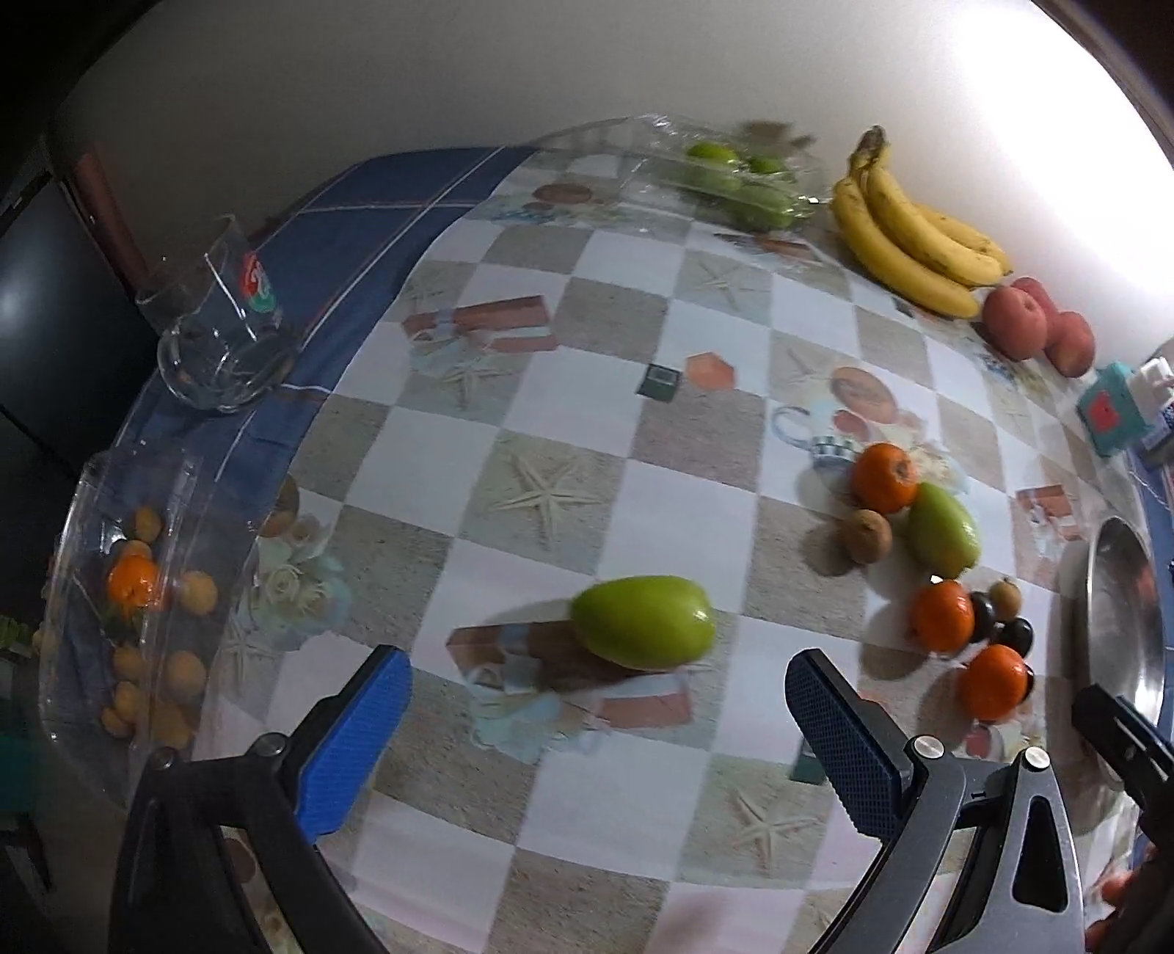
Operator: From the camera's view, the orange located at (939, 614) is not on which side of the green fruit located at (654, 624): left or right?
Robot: left
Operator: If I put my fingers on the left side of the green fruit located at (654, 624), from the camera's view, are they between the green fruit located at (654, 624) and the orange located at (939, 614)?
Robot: no
